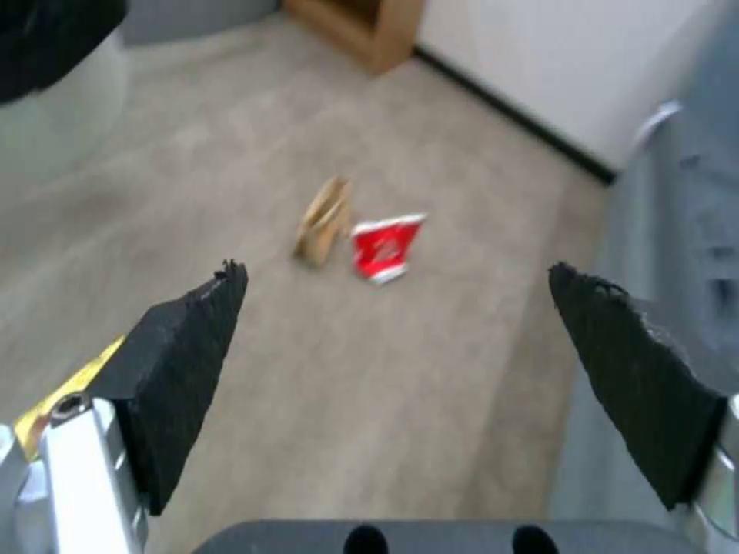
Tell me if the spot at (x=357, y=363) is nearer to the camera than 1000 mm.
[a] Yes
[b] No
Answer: [a]
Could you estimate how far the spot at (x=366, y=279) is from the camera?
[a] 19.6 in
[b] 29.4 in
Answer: [b]
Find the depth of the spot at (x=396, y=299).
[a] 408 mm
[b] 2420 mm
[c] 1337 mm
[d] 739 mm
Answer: [d]
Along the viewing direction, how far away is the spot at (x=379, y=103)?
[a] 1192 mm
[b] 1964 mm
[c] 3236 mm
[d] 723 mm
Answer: [a]
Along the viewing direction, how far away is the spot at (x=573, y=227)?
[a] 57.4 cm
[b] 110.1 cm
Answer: [b]
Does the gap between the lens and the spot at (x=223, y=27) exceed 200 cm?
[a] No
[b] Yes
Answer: [a]
